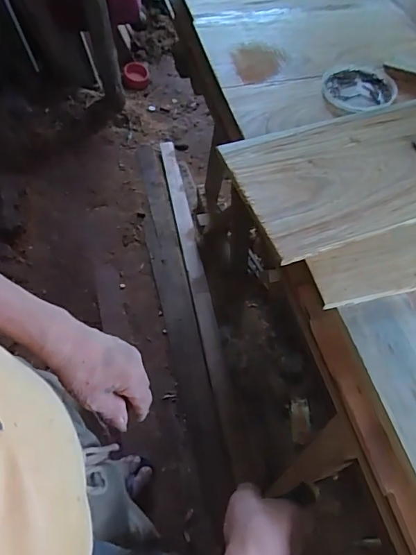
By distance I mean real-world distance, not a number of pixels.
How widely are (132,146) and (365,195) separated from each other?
1462 mm

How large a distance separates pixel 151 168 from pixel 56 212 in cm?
43.0

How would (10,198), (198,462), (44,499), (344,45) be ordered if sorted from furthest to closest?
(10,198)
(198,462)
(344,45)
(44,499)

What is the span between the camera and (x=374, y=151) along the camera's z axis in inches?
25.09

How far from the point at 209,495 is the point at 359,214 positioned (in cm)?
90.5

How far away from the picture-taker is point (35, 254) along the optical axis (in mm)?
1478

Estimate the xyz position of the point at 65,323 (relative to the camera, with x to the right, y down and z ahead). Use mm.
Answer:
(-147, 48, 448)

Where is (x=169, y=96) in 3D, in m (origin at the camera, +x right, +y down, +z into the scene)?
(-0.191, -0.896, 2.155)

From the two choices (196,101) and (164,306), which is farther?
(196,101)

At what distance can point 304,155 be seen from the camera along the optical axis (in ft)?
2.043

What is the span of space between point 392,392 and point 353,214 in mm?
230

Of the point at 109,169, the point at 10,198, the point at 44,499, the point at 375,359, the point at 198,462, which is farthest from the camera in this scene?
the point at 109,169

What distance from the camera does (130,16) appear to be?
6.012 feet

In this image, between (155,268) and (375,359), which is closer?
(375,359)

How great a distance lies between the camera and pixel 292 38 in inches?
32.47

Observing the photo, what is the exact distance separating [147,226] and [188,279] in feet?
0.942

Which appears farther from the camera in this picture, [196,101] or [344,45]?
[196,101]

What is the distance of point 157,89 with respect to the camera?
2.178 meters

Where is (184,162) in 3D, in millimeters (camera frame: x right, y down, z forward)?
(-98, -485, 1835)

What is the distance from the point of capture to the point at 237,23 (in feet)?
2.773

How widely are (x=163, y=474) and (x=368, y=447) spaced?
0.860 meters

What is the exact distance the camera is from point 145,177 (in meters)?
1.737

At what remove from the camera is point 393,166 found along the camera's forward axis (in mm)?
622
